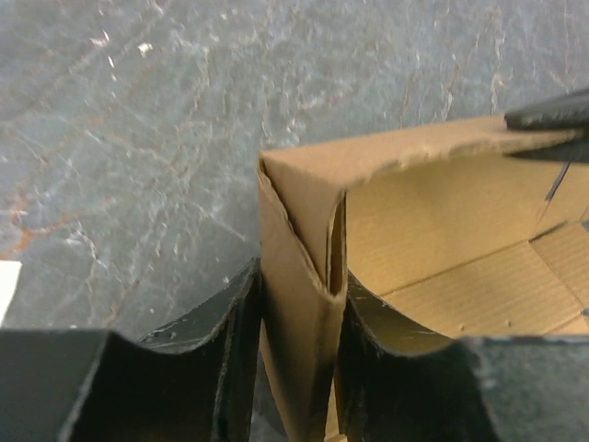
Operator: Which way do we move the cardboard at pixel column 453, row 229 to line it up with the gripper, right or left in the photo?
Robot: Left
Operator: The small white card at pixel column 9, row 267 stays where it is. Does the cardboard at pixel column 453, row 229 need to be moved left or right to reach it?
Robot: Left
Operator: Determine whether a 2 cm forward translation of the gripper moves the fingertips beyond the point level with the cardboard at pixel column 453, row 229.
Robot: No
